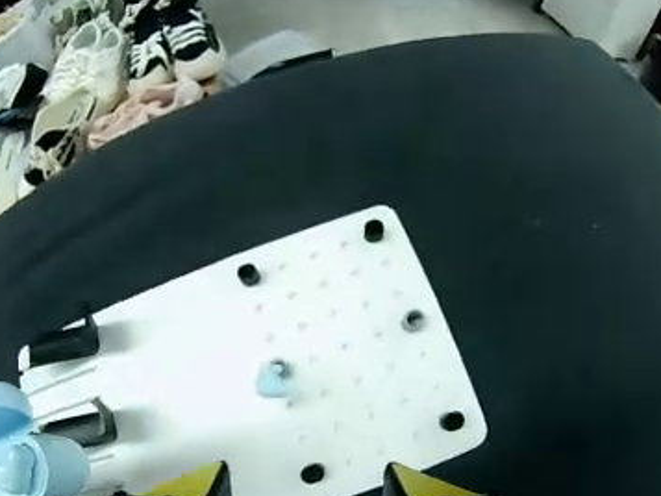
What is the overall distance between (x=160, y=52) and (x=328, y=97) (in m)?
0.56

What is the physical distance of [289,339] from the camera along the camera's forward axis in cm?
21.9

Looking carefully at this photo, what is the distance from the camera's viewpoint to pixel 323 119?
30.4 centimetres

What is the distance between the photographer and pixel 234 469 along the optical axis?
18.7 cm

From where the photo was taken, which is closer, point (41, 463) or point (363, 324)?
point (41, 463)

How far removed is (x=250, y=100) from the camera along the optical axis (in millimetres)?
322

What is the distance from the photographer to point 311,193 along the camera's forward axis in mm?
272

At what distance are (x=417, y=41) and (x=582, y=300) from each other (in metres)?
0.28

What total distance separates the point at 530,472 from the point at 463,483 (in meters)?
0.04

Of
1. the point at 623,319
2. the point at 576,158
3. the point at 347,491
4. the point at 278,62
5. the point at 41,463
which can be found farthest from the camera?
the point at 278,62

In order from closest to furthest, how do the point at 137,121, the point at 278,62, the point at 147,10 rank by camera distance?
the point at 137,121, the point at 147,10, the point at 278,62

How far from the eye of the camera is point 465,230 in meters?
0.25

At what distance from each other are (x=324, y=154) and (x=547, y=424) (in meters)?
0.24

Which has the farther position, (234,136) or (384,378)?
(234,136)

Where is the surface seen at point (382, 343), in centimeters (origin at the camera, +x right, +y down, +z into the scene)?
(3.0, 5.3, 21.5)

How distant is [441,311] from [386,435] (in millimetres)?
82

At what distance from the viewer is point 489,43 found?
1.157 ft

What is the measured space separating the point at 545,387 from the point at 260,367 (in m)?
0.17

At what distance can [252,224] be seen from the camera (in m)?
0.26

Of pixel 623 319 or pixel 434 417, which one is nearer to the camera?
pixel 434 417

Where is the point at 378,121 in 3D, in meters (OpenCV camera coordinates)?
(0.039, -0.102, 0.300)

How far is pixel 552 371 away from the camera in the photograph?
20.8 cm

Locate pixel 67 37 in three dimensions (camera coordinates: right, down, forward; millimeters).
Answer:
(-687, -622, 781)
